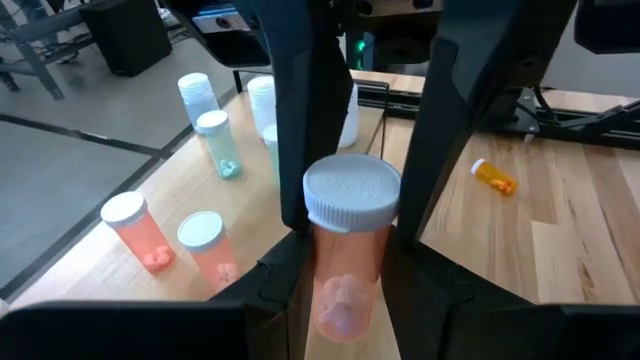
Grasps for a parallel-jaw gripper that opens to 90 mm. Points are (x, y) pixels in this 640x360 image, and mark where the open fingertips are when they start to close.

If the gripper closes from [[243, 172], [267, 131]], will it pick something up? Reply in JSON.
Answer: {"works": false, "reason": "misses"}

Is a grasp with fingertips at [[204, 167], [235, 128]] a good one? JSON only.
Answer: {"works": true}

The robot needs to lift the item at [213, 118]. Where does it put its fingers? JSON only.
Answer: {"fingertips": [[195, 153], [246, 137]]}

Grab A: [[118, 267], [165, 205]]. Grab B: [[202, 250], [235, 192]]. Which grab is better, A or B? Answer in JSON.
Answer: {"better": "A", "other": "misses"}

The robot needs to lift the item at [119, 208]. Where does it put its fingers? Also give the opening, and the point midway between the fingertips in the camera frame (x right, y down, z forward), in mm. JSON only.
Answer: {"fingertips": [[108, 254], [173, 214]], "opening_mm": 48, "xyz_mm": [-127, 36, 228]}

